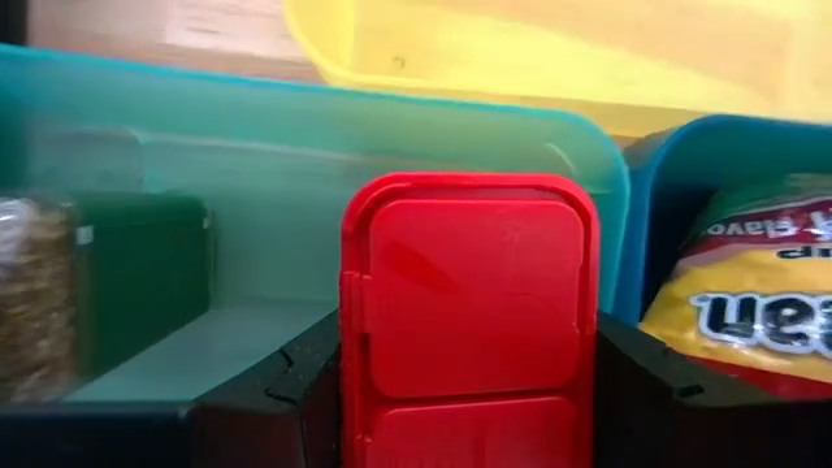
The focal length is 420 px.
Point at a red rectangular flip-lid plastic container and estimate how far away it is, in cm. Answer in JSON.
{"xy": [468, 319], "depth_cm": 7.1}
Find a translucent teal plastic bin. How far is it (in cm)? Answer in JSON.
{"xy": [391, 144], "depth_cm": 15.7}
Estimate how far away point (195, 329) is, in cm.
15.9
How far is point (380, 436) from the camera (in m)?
0.070
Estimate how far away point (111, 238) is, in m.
0.096
